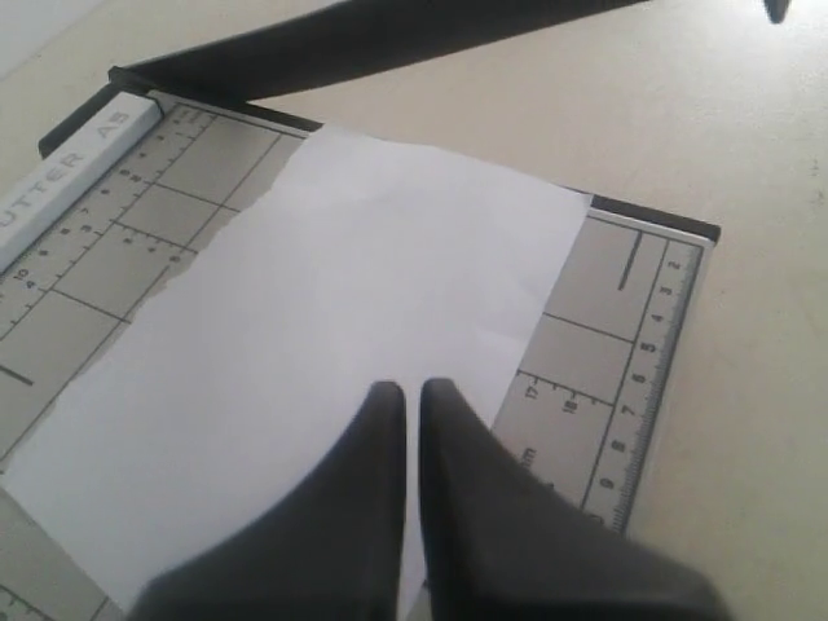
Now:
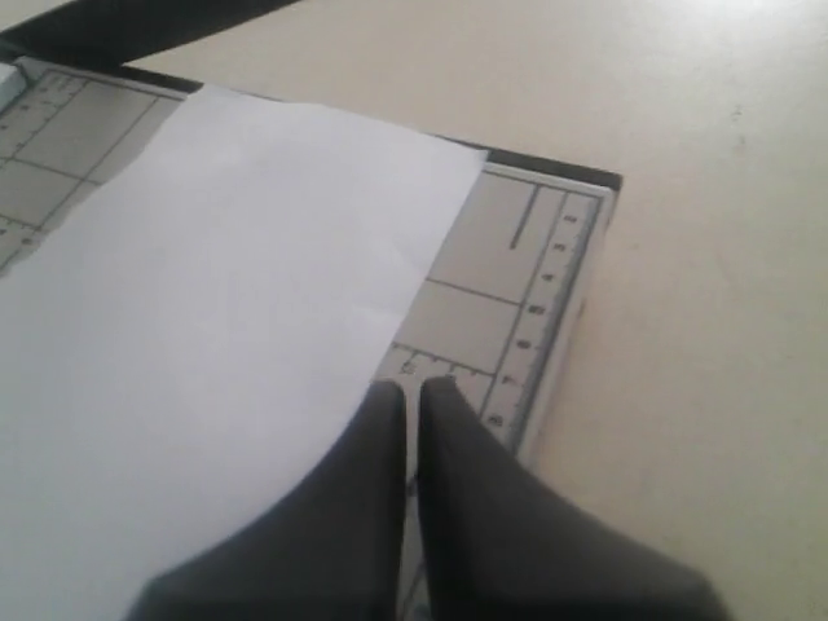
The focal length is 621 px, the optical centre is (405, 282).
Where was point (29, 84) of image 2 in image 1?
[163, 116]
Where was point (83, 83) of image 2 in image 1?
[212, 117]
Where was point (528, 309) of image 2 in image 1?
[640, 347]
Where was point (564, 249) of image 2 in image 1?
[670, 292]
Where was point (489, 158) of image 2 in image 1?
[593, 204]
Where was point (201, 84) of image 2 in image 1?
[320, 124]
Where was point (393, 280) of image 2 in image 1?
[513, 312]
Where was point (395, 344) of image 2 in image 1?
[519, 372]
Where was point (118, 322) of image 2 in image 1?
[264, 339]
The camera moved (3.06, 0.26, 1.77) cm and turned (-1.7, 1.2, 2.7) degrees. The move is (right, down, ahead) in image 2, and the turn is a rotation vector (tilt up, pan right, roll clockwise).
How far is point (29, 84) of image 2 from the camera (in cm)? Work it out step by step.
In image 1: (163, 116)
Lens distortion: small
Without the rotation = (163, 116) rotated by (1.7, -1.2, -2.7) degrees = (138, 107)
Disparity in x = 138 − 29 = 109 px
Pixels from centre = 138 − 405 = -267 px
Depth = (focal length × move right − pixels from centre × move ahead) ÷ disparity = (621 × 3.06 − (-267) × 1.77) ÷ 109 = (1900.26 − (-472.59)) ÷ 109 = 2372.85 ÷ 109 = 21.8 cm
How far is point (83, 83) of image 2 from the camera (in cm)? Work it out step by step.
In image 1: (212, 117)
Lens distortion: small
Without the rotation = (212, 117) rotated by (1.7, -1.2, -2.7) degrees = (188, 106)
Disparity in x = 188 − 83 = 105 px
Pixels from centre = 188 − 405 = -217 px
Depth = (focal length × move right − pixels from centre × move ahead) ÷ disparity = (621 × 3.06 − (-217) × 1.77) ÷ 105 = (1900.26 − (-384.09)) ÷ 105 = 2284.35 ÷ 105 = 21.8 cm
